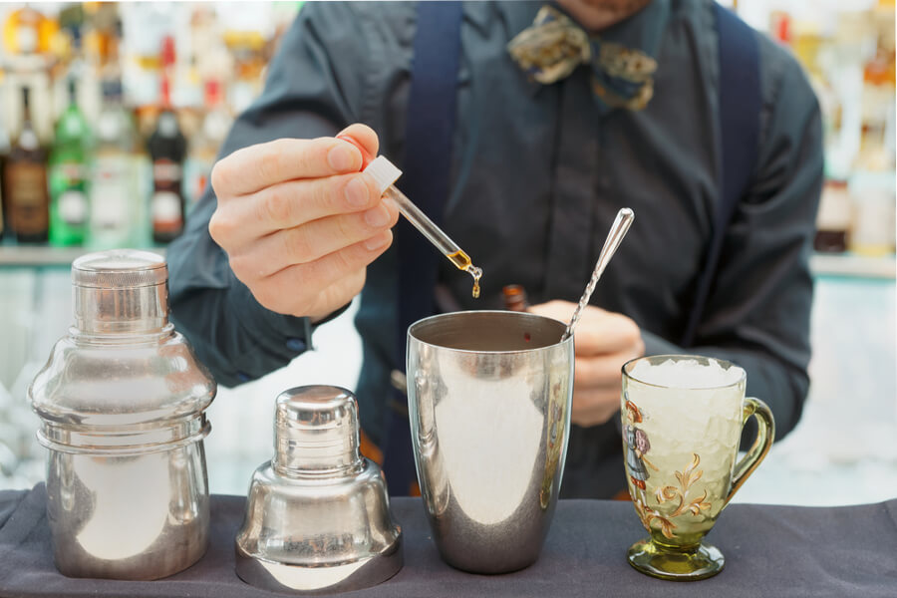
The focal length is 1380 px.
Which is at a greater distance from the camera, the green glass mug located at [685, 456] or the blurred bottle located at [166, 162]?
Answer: the blurred bottle
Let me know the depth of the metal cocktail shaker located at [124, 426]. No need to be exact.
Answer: roughly 81cm
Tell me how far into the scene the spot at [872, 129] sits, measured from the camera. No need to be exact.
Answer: roughly 202cm
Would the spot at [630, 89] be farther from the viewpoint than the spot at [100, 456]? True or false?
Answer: true
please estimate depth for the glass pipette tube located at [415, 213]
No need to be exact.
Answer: roughly 86cm
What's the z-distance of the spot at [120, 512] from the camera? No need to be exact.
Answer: roughly 82cm
